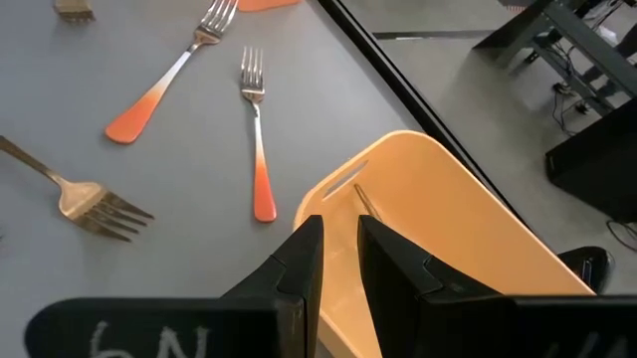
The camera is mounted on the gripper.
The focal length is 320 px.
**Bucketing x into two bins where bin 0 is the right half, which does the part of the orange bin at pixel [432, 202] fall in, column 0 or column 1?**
Column 0.

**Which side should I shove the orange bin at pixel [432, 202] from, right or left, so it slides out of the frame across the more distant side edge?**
Right.

